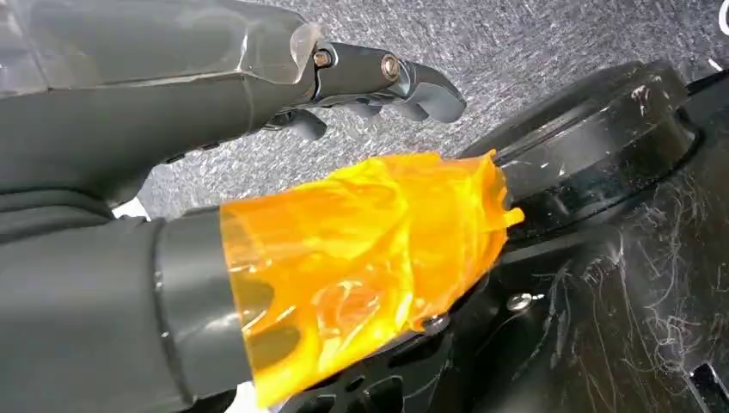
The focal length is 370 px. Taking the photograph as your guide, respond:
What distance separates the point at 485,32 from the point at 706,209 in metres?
0.592

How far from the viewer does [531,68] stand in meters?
0.615

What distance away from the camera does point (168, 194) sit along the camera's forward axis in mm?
1114

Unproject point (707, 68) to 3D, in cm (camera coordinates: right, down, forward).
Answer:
(48.1, -20.0, 51.9)

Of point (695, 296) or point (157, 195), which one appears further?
point (157, 195)

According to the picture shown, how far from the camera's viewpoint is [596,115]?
133mm

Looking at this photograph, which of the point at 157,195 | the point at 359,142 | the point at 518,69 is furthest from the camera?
the point at 157,195

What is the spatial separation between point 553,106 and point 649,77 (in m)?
0.033

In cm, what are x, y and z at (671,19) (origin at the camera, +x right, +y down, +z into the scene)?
(43.1, -27.0, 52.1)

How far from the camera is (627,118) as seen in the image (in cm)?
13.2

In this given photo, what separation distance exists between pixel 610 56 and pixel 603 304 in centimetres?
59.7

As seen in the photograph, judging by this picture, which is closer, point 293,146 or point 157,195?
point 293,146

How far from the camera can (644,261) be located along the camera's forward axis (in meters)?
0.122

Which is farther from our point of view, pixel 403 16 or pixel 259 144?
pixel 259 144

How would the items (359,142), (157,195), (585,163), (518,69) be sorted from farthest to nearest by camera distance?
(157,195) > (359,142) > (518,69) > (585,163)

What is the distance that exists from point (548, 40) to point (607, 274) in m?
0.595

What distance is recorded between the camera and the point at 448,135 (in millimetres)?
708

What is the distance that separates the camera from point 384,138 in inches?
30.22

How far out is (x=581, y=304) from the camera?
112 mm

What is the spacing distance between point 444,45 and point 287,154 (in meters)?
0.432

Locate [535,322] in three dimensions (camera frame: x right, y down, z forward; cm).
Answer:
(4.8, 3.3, 10.6)

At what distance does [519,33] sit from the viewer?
60.8cm
